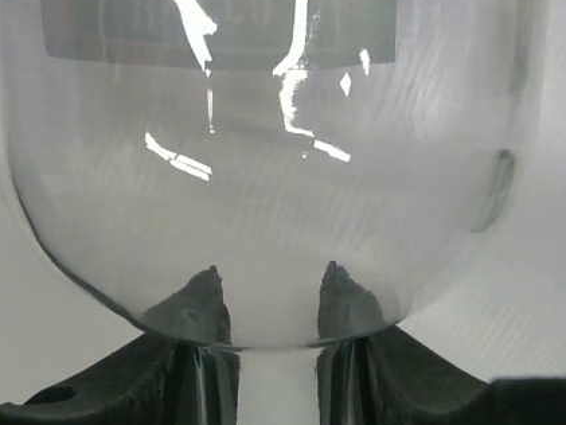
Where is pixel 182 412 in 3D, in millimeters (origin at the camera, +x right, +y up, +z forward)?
(-18, -36, 96)

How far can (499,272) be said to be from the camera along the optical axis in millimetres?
242

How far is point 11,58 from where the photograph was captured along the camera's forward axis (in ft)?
0.91

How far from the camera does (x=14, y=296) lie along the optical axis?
0.827ft

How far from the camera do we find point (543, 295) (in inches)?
9.65

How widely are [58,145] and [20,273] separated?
0.238ft

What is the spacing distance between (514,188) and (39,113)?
9.44 inches

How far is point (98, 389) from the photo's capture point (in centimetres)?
7.6

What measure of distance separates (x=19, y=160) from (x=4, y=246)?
0.06 meters

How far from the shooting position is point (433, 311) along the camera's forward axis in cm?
24.9

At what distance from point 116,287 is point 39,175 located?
71 millimetres

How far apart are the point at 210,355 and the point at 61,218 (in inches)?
7.77

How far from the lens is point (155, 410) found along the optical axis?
3.11 inches

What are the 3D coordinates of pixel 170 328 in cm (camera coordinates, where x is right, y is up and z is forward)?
(-2.3, -2.4, 10.7)

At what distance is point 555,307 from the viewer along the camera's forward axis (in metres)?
0.25

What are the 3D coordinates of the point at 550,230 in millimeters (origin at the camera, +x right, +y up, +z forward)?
(123, -8, 236)

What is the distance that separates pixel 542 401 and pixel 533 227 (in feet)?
0.74

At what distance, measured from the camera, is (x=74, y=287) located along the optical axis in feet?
0.82
